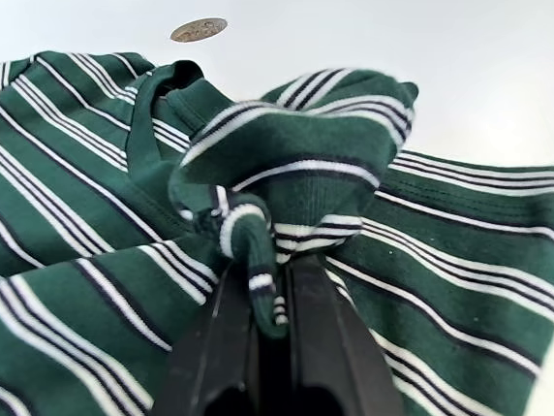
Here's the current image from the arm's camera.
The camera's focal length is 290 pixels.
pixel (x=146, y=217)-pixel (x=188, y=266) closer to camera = pixel (x=188, y=266)
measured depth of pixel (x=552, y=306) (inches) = 3.3
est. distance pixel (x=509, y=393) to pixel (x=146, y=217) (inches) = 5.3
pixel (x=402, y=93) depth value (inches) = 3.7
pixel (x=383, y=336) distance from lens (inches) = 3.4
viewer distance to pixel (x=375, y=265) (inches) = 3.7
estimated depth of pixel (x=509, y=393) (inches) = 2.8
